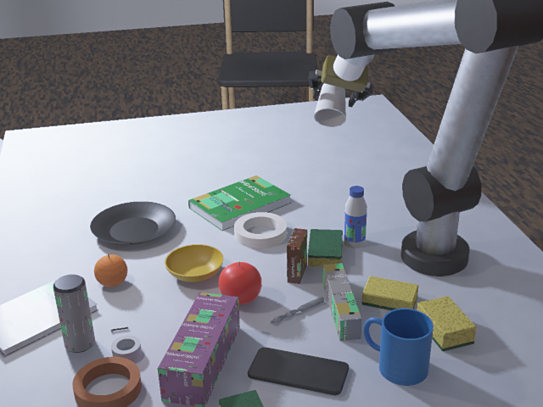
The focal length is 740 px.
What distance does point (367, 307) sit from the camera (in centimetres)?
138.5

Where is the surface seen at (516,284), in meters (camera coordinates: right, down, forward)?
(0.481, 0.159, 1.439)

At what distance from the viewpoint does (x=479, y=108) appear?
1.263 meters

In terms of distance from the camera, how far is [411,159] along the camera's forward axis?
194.5 centimetres

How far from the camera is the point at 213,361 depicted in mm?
1186

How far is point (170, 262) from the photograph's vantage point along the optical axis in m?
1.496

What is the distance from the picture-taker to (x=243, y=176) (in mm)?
1876

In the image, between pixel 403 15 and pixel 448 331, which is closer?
pixel 448 331

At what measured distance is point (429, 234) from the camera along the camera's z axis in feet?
4.789

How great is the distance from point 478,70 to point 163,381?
0.719 metres

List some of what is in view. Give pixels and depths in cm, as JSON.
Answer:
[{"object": "sponge", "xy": [324, 247], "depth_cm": 152.4}, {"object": "bottle", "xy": [355, 218], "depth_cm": 153.2}]

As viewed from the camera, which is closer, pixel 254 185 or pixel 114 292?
pixel 114 292

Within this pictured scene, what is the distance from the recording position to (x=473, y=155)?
1345 mm

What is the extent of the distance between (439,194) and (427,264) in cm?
15.8

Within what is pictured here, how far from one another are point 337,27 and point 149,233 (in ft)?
1.974

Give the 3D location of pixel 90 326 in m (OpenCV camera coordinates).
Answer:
(-0.313, 0.212, 1.281)

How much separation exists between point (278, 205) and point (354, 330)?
503 millimetres

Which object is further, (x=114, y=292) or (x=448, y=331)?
(x=114, y=292)
